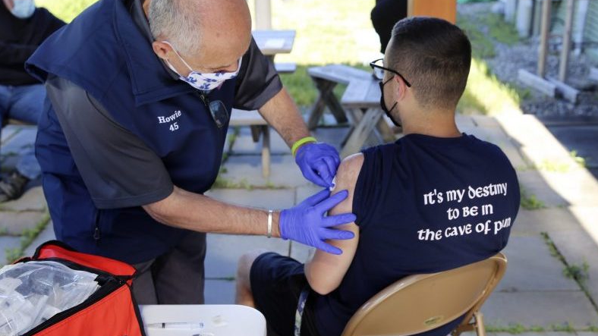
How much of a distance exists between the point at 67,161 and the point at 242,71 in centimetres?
60

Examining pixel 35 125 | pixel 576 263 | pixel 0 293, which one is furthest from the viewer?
pixel 35 125

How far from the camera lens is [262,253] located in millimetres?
2366

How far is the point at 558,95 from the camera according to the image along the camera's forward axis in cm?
639

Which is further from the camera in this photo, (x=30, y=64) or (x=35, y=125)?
(x=35, y=125)

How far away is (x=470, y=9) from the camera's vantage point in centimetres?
1131

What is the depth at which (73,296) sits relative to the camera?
147cm

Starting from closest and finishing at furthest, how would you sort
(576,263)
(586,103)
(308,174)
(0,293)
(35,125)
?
(0,293)
(308,174)
(576,263)
(35,125)
(586,103)

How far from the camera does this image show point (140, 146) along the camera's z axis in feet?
5.99

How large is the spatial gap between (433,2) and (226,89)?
1.75 meters

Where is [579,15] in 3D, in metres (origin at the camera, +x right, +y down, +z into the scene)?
(3.08, -1.67, 7.93)

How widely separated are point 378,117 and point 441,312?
316cm

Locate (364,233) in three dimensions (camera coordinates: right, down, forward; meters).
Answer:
(0.17, 0.17, 1.85)

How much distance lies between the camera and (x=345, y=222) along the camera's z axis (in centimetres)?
180

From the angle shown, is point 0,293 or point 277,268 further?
point 277,268

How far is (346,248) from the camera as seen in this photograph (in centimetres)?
187

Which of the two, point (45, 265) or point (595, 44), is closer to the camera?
point (45, 265)

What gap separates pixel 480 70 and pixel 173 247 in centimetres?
566

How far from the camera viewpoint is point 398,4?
5160 millimetres

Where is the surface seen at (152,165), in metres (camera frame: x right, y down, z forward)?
(-0.37, -0.01, 1.84)

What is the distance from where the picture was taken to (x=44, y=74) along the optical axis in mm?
1907

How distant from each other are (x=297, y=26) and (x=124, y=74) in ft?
28.0

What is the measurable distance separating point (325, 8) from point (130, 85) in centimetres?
1021
